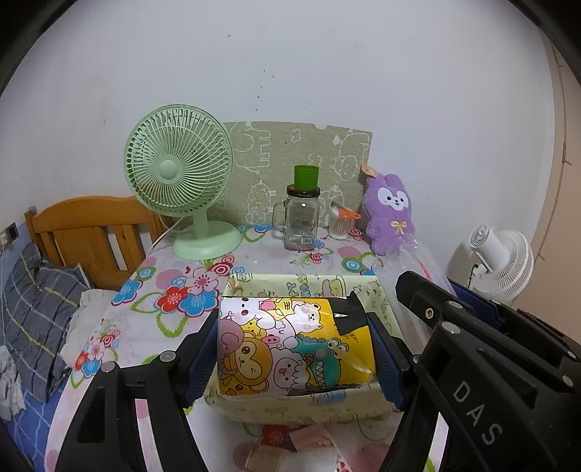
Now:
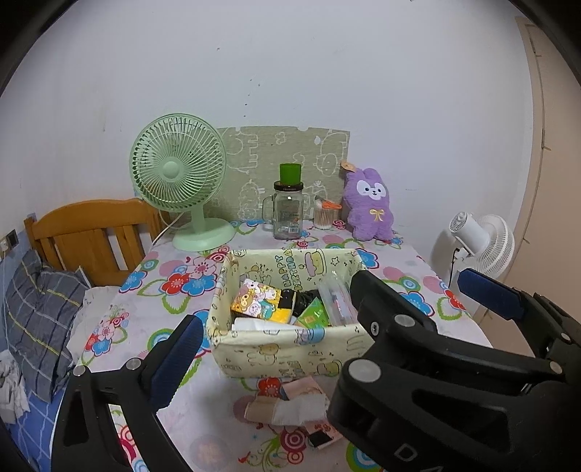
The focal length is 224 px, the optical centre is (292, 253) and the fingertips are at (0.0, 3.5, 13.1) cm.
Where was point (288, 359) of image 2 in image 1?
[298, 415]
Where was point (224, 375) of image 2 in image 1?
[224, 417]
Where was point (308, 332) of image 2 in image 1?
[325, 395]
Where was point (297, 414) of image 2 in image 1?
[304, 470]
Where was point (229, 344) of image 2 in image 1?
[230, 402]
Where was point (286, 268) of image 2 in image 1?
[299, 296]
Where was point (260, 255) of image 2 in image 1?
[269, 281]
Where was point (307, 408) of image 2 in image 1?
[315, 466]
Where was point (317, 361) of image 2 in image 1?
[331, 414]
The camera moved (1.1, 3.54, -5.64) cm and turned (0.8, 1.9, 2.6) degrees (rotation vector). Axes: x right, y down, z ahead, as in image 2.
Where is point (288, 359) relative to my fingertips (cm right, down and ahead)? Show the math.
In image 1: (298, 415)
Lens distortion: too large to triangulate
Depth ≈ 21.8 cm
Right of the camera ≈ -0.5 cm
Down from the camera ≈ 11.2 cm
From the fingertips = (right, down, depth) - fingertips = (-0.5, 11.2, 21.8) - (0.0, 3.5, 13.1) = (-0.5, 7.7, 8.7) cm
Between the fingers? no
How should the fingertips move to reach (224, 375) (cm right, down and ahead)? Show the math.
In image 1: (224, 417)
Lens distortion: too large to triangulate
Depth ≈ 24.1 cm
Right of the camera ≈ -8.5 cm
Down from the camera ≈ 15.2 cm
From the fingertips = (right, down, depth) - fingertips = (-8.5, 15.2, 24.1) - (0.0, 3.5, 13.1) = (-8.5, 11.7, 11.0) cm
Between the fingers? no
